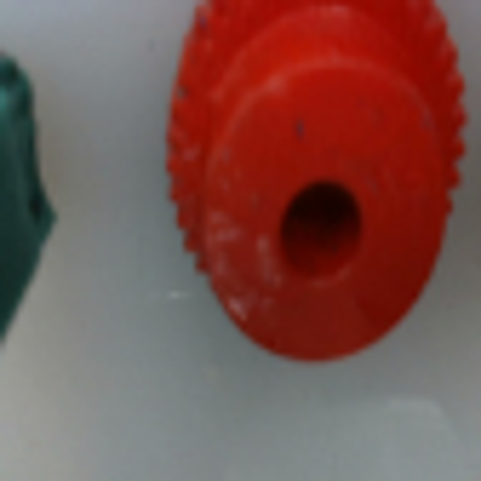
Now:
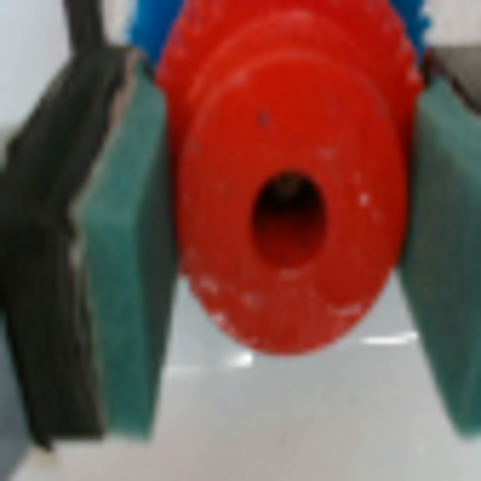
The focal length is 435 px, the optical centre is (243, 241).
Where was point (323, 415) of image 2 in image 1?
out of view
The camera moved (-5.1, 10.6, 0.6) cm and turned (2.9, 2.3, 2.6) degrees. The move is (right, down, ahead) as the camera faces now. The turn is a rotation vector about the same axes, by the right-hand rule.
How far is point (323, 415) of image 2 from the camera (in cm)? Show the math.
Same point in image 1: out of view, so can't triangulate
Estimated depth ≈ 38.0 cm
